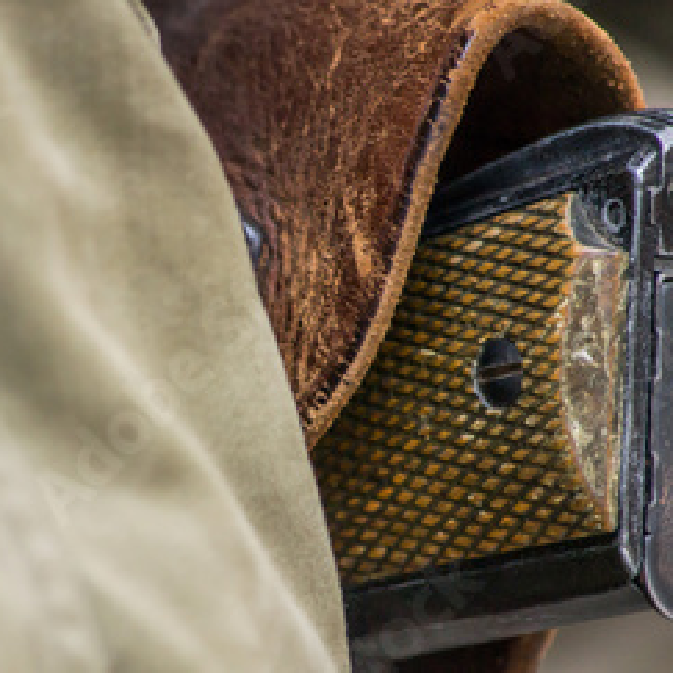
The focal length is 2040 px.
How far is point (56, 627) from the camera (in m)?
0.155
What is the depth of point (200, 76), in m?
0.227
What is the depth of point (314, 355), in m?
0.205
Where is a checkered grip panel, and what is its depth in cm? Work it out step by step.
Position in the image: (441, 425)
Opposite edges: (402, 574), (538, 203)
Span in pixels = sqrt((538 - 402)^2 + (574 - 203)^2) = 395 px
Physical span ≈ 4.1 cm
Distance = focal length * physical span / span in pixels = 2040 * 4.1 / 395 = 21.2 cm
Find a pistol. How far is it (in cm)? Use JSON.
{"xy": [563, 394], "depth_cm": 19.8}
